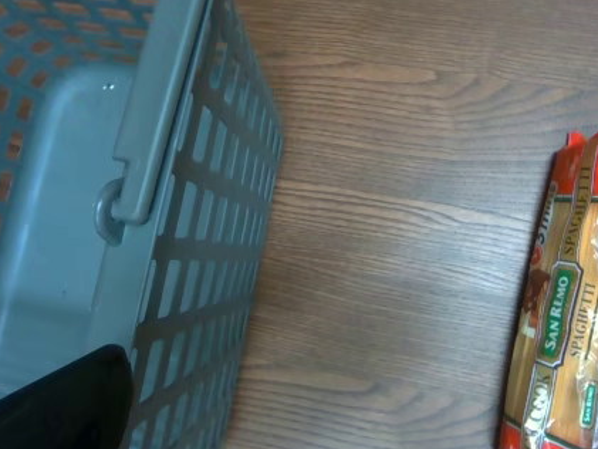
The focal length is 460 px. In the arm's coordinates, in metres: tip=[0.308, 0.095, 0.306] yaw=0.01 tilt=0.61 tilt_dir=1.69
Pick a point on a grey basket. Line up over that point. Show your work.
Grey basket: pixel (97, 135)
Going straight down, the gripper lands at: (391, 301)
Offset right in the picture ≈ -0.284 m
Offset up in the picture ≈ 0.152 m
Picture right, in the arm's axes = (cos(yaw), sin(yaw)) = (cos(0.01), sin(0.01)) = (1.000, 0.010)
Picture up, in the arm's axes = (-sin(yaw), cos(yaw)) = (-0.010, 1.000)
Move = offset right × picture right + offset up × picture up = -0.284 × (1.000, 0.010) + 0.152 × (-0.010, 1.000) = (-0.286, 0.149) m
Goal = tip + move = (0.308, 0.095) + (-0.286, 0.149) = (0.022, 0.244) m
Distance to move = √((-0.286)² + 0.149²) = 0.322 m
Lined up before moving (within 0.02 m)? 0.322 ≥ 0.02, so no
